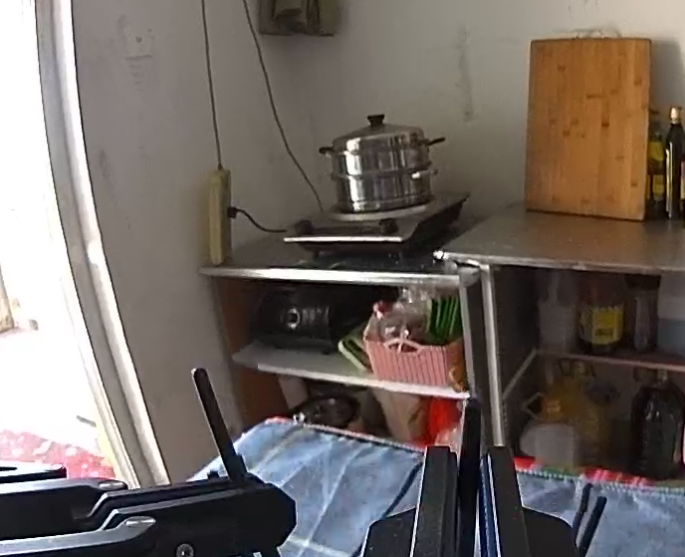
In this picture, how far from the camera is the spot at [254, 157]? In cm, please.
162
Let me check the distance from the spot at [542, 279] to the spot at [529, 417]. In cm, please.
33
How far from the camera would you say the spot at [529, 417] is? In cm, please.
139
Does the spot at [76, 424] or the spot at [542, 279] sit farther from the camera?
spot at [76, 424]
